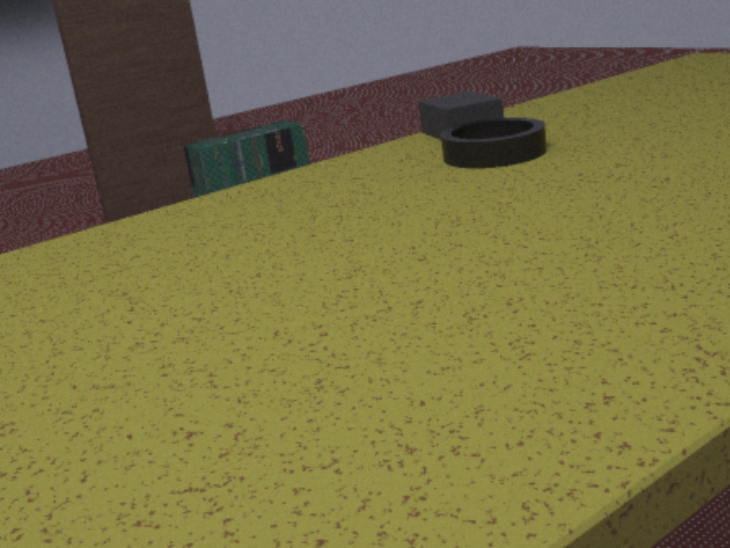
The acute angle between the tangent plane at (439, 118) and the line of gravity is 1°.
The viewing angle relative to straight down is 69°.
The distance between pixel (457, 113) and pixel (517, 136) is 4.8 inches.
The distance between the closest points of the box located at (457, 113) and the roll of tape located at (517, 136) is 1.1 inches.
